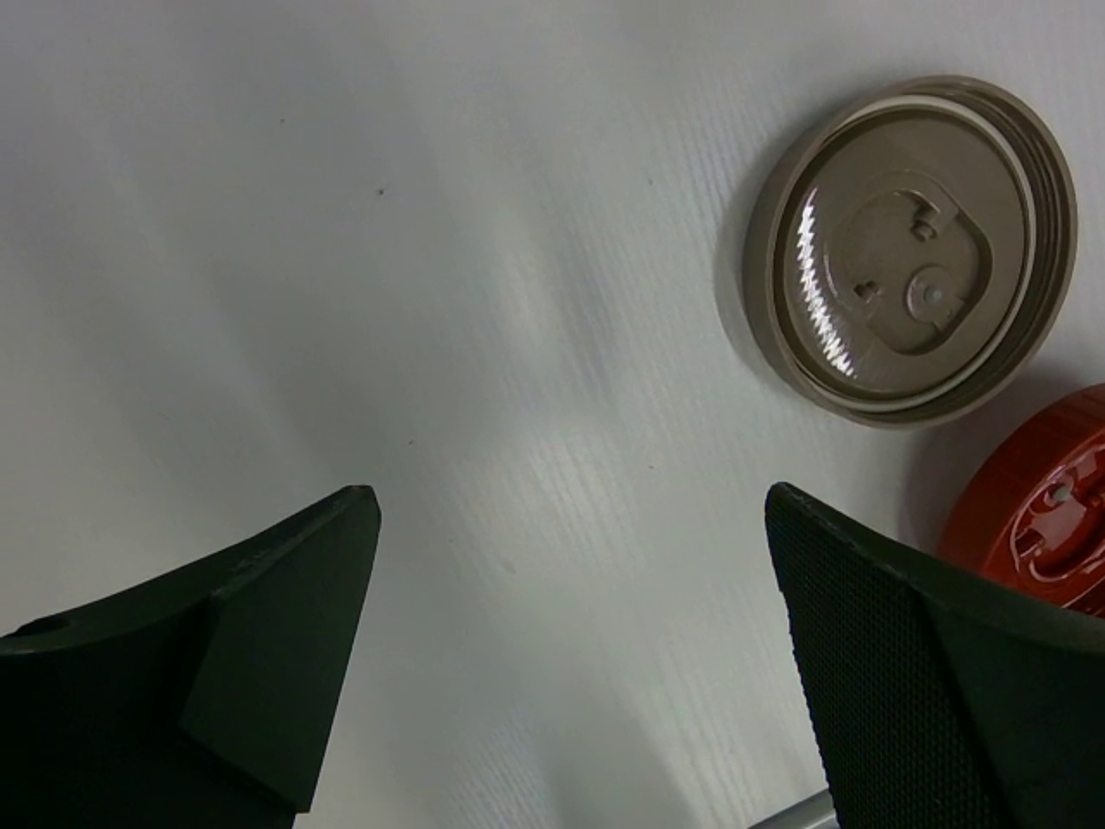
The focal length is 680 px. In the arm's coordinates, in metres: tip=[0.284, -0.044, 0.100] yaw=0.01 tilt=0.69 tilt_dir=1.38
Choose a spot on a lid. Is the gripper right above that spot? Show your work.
Lid: at (910, 242)
Going straight down, the gripper lands at: (529, 424)
Error right in the image ≈ 0.135 m
Error up in the image ≈ 0.060 m
Image right, in the arm's axes = (cos(yaw), sin(yaw)) = (cos(0.01), sin(0.01)) = (1.000, 0.010)
Image up, in the arm's axes = (-sin(yaw), cos(yaw)) = (-0.010, 1.000)
Move = error right × image right + error up × image up = 0.135 × (1.000, 0.010) + 0.060 × (-0.010, 1.000) = (0.134, 0.061) m
Target = tip + move = (0.284, -0.044) + (0.134, 0.061) = (0.418, 0.017) m
Distance to move = √(0.134² + 0.061²) = 0.147 m
Lined up (within 0.02 m)? 0.147 ≥ 0.02, so no
